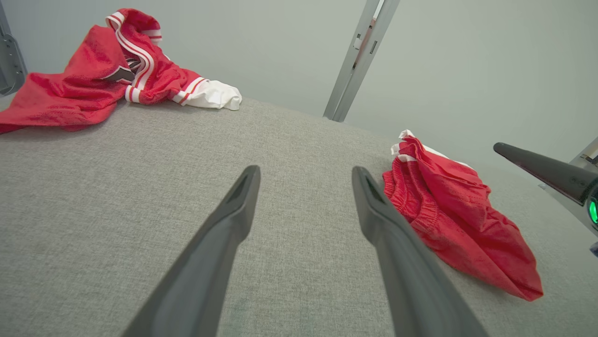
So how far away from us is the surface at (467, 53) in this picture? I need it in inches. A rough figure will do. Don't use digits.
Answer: Twenty-six inches.
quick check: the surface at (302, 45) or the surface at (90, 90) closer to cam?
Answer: The surface at (90, 90).
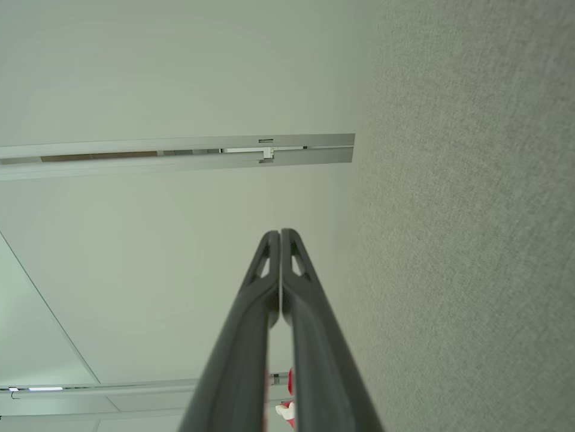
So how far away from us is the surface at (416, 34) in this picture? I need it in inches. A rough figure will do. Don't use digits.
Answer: Nine inches.
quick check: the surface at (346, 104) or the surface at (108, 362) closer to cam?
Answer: The surface at (346, 104).
